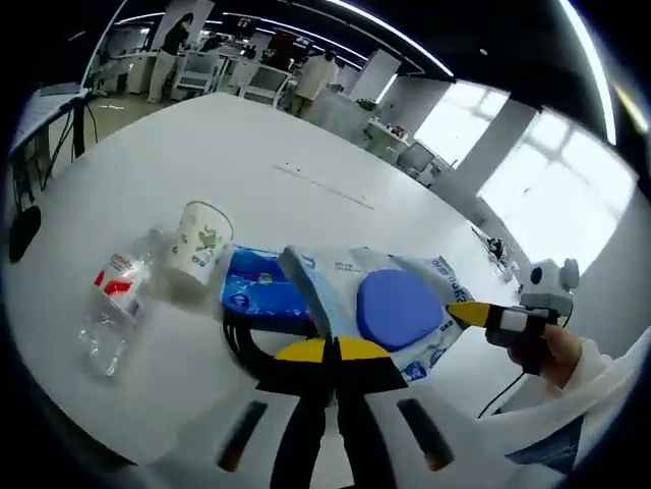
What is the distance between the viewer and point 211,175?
0.344 meters

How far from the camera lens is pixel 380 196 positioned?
2.218ft

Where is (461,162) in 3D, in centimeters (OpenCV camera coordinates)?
(197.4, -121.4, 269.5)

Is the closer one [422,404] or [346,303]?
[422,404]

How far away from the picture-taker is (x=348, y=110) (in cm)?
146.6

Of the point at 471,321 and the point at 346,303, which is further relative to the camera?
the point at 471,321

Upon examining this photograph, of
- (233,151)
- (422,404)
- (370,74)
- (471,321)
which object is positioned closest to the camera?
(422,404)

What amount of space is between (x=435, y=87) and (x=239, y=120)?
523.7cm

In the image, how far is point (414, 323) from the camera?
0.535 ft

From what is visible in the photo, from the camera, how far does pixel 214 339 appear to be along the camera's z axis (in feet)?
0.591

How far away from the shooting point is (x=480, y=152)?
2.372 m

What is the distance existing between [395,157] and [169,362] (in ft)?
11.124

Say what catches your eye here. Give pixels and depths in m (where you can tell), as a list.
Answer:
- paper cup [198,242]: 0.182 m
- smooth white table [254,153]: 0.479 m
- glossy blue pack [254,290]: 0.222 m
- clear ribbed bottle [110,306]
- crinkled white plastic packet [392,306]: 0.163 m

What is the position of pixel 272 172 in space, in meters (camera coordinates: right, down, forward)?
(-0.135, -0.155, 0.451)

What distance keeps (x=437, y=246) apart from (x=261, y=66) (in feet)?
8.139

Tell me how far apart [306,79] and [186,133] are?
2434 millimetres

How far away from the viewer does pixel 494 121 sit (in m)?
2.132

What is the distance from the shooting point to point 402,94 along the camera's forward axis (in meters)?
4.985
